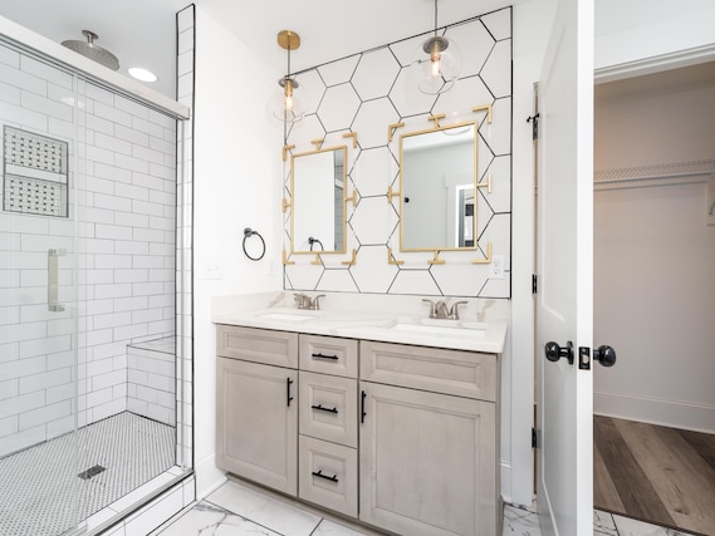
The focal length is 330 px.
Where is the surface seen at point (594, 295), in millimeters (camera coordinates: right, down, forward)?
(1888, 219, 2554)

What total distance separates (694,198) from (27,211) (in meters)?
3.91

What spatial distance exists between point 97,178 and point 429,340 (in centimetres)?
261

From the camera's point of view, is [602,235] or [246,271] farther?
[602,235]

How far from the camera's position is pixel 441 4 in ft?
5.52

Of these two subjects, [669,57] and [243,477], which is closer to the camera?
[669,57]

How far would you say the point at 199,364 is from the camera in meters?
1.79

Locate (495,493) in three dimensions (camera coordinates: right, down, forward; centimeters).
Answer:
(51, 84, 120)

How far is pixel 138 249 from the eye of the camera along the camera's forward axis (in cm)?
269

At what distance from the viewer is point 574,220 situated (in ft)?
3.14

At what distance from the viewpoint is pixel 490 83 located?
173 cm

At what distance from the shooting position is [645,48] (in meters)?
1.39

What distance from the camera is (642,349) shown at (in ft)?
7.88

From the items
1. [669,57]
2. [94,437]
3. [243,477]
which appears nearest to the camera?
[669,57]

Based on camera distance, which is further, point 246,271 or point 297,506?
point 246,271

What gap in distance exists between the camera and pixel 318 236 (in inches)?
86.8

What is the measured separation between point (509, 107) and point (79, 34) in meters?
2.48

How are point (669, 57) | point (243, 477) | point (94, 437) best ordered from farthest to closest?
point (94, 437)
point (243, 477)
point (669, 57)

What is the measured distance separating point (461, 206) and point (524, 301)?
599mm

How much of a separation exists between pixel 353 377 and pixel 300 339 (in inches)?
12.4

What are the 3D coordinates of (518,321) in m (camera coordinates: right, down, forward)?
(0.82, 0.27, 1.65)

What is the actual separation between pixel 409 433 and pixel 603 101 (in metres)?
2.86

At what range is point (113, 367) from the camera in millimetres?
2518
